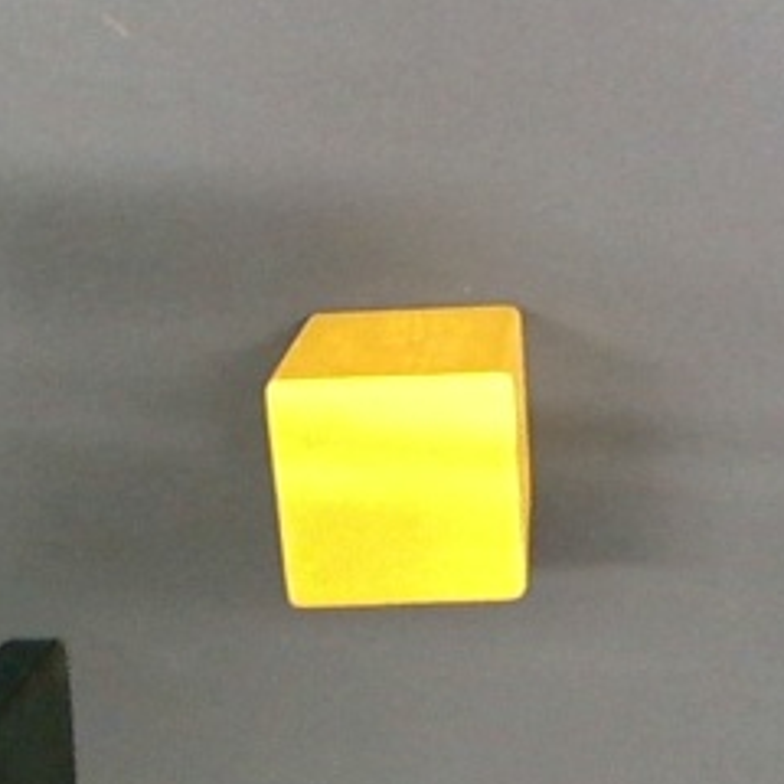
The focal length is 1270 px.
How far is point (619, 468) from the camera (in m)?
0.306
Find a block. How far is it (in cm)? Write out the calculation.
Pixel: (400, 403)
Opposite edges: (272, 463), (526, 451)
Span in pixels = √((526 - 272)² + (463 - 451)²) = 254 px
Physical span ≈ 5.1 cm
Depth = focal length · physical span / span in pixels = 1270 · 5.1 / 254 = 25.5 cm
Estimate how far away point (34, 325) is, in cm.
30.2
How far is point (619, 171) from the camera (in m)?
0.290
